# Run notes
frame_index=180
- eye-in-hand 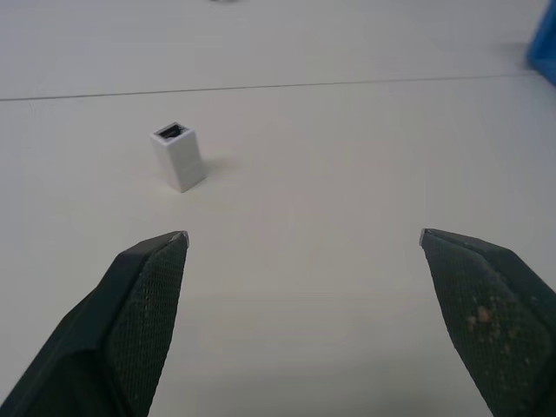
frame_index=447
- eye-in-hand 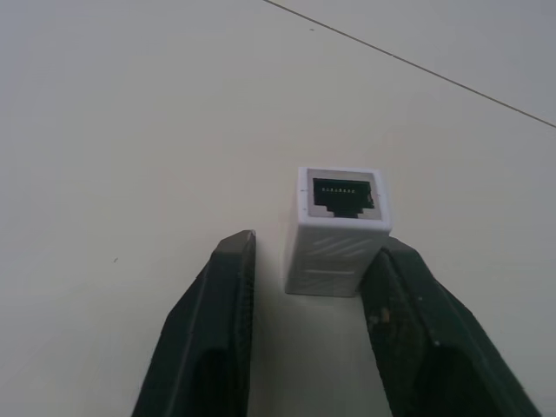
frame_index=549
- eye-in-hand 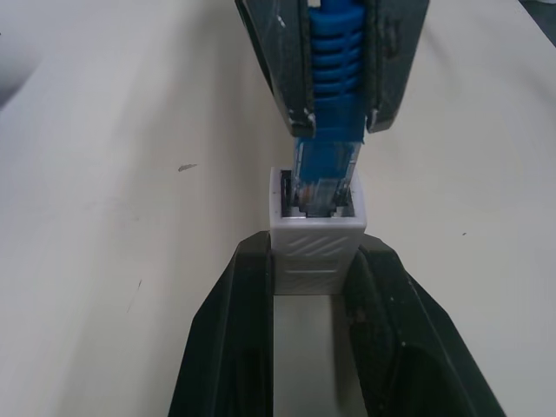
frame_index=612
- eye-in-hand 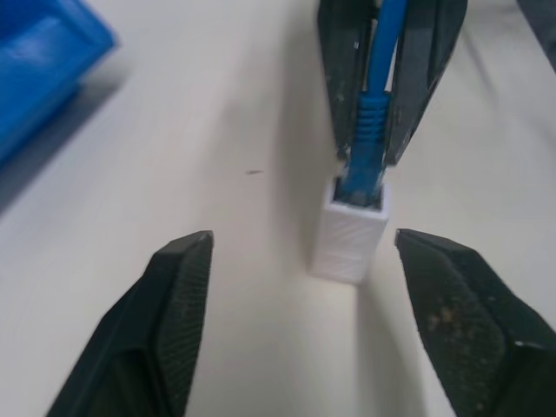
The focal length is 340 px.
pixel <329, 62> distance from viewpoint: 9.6 centimetres.
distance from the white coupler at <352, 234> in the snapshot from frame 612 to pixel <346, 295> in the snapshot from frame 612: 2.7 centimetres.
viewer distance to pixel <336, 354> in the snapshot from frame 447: 8.6 centimetres.
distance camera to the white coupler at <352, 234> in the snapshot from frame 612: 10.9 centimetres.
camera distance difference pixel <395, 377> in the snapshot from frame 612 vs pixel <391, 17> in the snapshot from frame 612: 2.3 centimetres.
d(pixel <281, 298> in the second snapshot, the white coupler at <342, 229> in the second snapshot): 3.2 centimetres.
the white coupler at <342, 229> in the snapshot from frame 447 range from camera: 7.2 centimetres.
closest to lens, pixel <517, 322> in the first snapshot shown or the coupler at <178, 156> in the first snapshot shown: Pixel <517, 322> in the first snapshot shown.
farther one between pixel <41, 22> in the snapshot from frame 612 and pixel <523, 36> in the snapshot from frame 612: Pixel <523, 36> in the snapshot from frame 612.
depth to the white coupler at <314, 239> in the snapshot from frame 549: 7.5 centimetres.
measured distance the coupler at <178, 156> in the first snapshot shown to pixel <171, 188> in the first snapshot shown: 2.2 centimetres.
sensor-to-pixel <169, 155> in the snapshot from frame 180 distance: 18.4 centimetres.
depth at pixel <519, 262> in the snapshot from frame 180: 7.0 centimetres.
